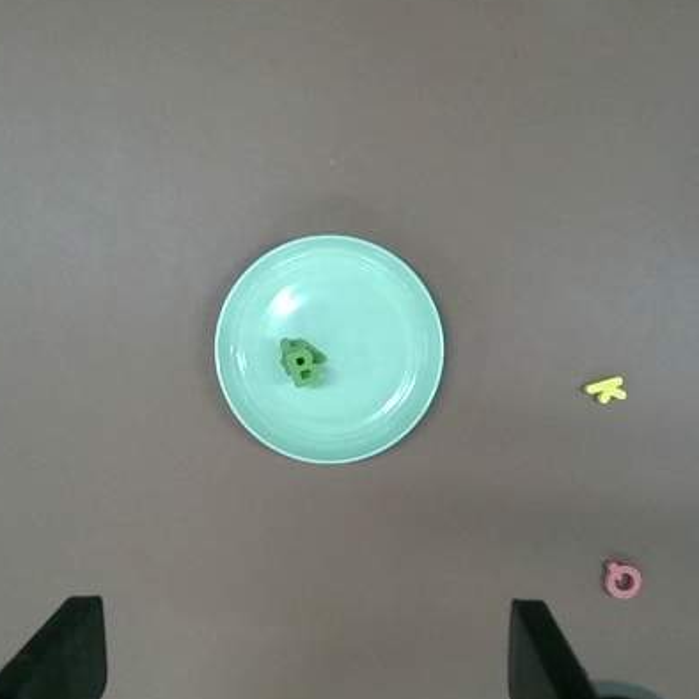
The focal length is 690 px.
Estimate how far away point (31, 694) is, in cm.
11.7
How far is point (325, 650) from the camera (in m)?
0.655
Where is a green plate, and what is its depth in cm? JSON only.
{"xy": [337, 291], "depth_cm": 61.8}
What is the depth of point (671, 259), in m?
0.631
